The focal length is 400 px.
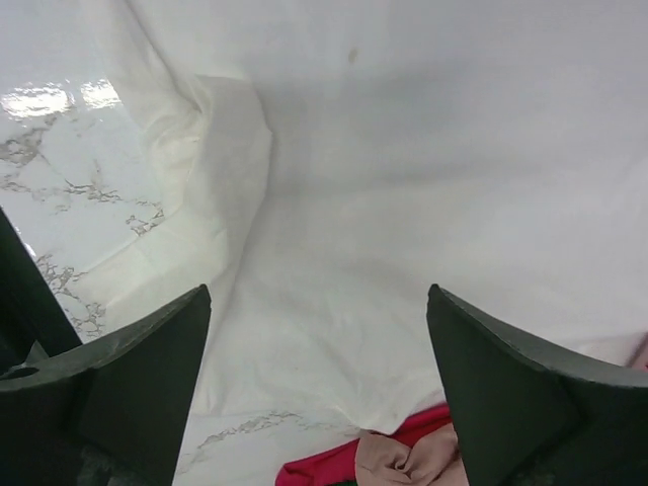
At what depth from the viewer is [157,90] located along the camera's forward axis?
7.01 inches

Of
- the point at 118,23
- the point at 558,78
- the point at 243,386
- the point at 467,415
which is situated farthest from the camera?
the point at 243,386

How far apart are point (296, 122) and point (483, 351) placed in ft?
0.465

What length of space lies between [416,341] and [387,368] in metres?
0.032

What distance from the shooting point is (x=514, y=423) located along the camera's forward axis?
3.28 inches

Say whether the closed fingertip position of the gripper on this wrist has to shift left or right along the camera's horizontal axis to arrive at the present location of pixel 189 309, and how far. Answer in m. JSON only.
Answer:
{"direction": "left", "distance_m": 0.041}

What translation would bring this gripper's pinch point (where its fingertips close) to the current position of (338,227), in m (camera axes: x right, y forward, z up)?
(0.012, 0.086, 0.031)

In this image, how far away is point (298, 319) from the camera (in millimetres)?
270

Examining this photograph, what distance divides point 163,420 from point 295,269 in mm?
146

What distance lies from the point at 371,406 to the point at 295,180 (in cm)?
21.3

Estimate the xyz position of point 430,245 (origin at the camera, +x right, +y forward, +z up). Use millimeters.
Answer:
(70, 254, -1)

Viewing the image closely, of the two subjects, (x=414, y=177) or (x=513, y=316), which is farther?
(x=513, y=316)

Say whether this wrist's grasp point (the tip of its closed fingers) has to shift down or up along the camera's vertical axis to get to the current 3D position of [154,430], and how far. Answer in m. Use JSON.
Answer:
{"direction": "down", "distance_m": 0.027}

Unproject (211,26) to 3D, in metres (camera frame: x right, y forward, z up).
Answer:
(-0.047, 0.168, 0.093)

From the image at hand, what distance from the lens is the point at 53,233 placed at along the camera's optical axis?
20.7 cm

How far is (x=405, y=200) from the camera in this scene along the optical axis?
232 mm

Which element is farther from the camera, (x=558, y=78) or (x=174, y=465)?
(x=558, y=78)

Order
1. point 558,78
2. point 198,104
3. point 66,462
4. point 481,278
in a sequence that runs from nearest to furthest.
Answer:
point 66,462 → point 198,104 → point 558,78 → point 481,278

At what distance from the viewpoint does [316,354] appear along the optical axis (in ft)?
0.955

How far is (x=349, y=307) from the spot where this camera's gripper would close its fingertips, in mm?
126

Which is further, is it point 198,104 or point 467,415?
point 198,104

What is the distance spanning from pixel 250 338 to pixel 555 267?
0.731 ft

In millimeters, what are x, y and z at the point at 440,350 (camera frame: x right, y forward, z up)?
(40, 134, -36)

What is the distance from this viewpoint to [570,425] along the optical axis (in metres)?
0.065

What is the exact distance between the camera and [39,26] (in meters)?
0.158

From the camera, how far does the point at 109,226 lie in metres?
0.210

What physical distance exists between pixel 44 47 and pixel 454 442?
0.386 meters
